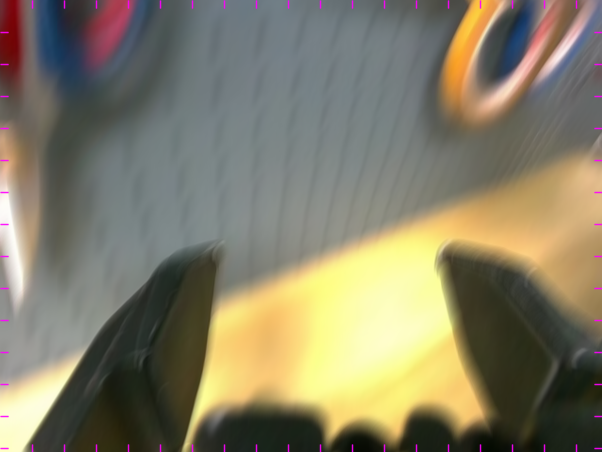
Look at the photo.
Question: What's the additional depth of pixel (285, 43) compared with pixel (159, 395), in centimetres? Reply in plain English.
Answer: About 13.1 centimeters further away.

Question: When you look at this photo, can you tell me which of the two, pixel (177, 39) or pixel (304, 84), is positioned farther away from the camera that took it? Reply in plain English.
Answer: Pixel (304, 84) is farther.

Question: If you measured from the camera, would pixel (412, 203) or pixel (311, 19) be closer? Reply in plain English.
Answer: Closer: pixel (311, 19)

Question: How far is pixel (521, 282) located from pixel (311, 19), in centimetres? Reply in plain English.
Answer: I get 17.6 centimeters.

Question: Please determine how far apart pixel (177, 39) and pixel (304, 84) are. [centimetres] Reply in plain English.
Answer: approx 7.9 centimeters

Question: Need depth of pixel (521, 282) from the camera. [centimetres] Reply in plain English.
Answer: Approximately 7.6 centimeters.

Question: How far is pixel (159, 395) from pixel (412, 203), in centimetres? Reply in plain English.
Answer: Roughly 35.1 centimeters in a straight line.

